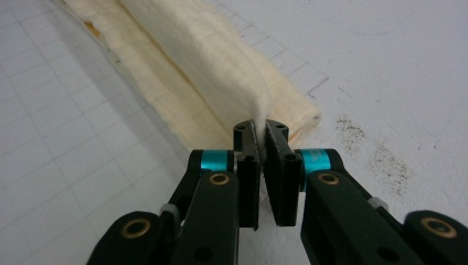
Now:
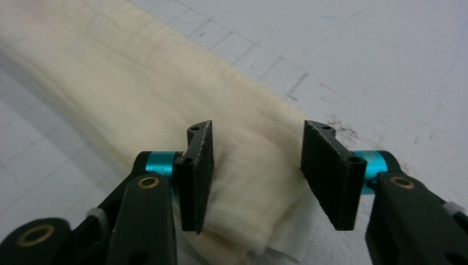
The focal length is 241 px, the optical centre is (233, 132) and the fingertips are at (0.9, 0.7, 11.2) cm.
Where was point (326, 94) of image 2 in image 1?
[342, 97]
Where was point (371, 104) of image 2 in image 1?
[383, 110]
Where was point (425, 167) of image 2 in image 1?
[423, 170]
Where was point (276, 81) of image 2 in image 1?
[299, 80]
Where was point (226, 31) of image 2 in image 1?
[263, 35]
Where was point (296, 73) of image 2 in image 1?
[318, 76]
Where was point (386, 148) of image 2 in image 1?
[390, 149]
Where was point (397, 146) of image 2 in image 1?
[400, 149]
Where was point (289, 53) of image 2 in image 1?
[316, 59]
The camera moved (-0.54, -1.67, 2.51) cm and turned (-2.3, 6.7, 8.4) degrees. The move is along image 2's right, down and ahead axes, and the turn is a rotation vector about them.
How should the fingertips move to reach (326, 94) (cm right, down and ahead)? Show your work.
Match in image 1: (342, 97)
Lens distortion: small
Without the rotation = (342, 97) rotated by (2.3, -6.7, -8.4) degrees = (304, 76)
Shift in x = 304 − 326 = -22 px
Pixels from centre = 304 − 233 = 71 px
Depth = (focal length × move right − pixels from centre × move ahead) ÷ shift = (241 × (-0.54) − 71 × 2.51) ÷ (-22) = (-130.14 − 178.21) ÷ (-22) = -308.35 ÷ (-22) = 14.0 cm
Right of the camera = (x − centre x) × depth ÷ focal length = (326 − 233) × 14.0 ÷ 241 = 5.4 cm
Down from the camera = (y − centre y) × depth ÷ focal length = (94 − 132) × 14.0 ÷ 241 = -2.2 cm
Offset = (right, down, depth) − fingertips = (5.4, -2.2, 14.0) − (0.9, 0.7, 11.2) = (4.5, -2.9, 2.8) cm
Between the fingers? no
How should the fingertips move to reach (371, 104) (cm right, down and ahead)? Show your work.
Match in image 1: (383, 110)
Lens distortion: small
Without the rotation = (383, 110) rotated by (2.3, -6.7, -8.4) degrees = (342, 83)
Shift in x = 342 − 371 = -29 px
Pixels from centre = 342 − 233 = 109 px
Depth = (focal length × move right − pixels from centre × move ahead) ÷ shift = (241 × (-0.54) − 109 × 2.51) ÷ (-29) = (-130.14 − 273.59) ÷ (-29) = -403.73 ÷ (-29) = 13.9 cm
Right of the camera = (x − centre x) × depth ÷ focal length = (371 − 233) × 13.9 ÷ 241 = 8.0 cm
Down from the camera = (y − centre y) × depth ÷ focal length = (104 − 132) × 13.9 ÷ 241 = -1.6 cm
Offset = (right, down, depth) − fingertips = (8.0, -1.6, 13.9) − (0.9, 0.7, 11.2) = (7.1, -2.3, 2.7) cm
Between the fingers? no
